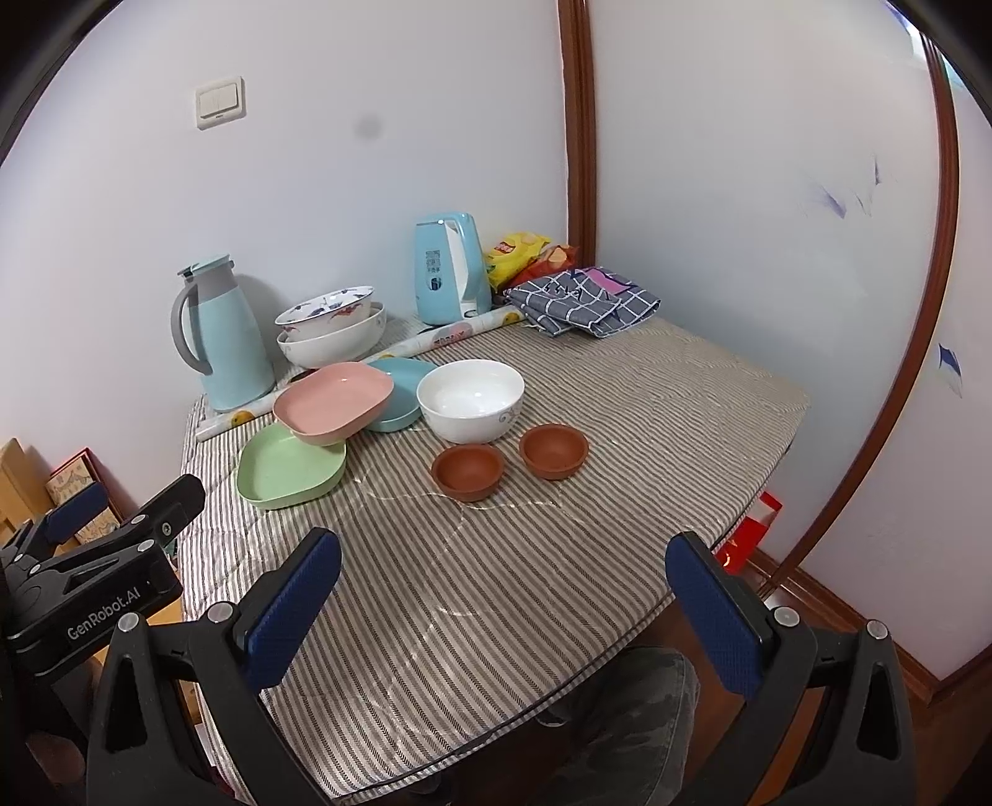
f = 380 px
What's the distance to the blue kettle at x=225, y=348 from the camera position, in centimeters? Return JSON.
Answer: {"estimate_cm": 45.4}
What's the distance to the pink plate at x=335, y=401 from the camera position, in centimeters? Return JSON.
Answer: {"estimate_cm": 45.4}
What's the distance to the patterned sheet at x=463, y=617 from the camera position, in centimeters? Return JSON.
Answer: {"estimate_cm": 27.3}
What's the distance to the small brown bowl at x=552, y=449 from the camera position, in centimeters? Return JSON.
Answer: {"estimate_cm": 40.5}
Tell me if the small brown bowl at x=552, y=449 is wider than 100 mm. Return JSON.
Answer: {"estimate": false}
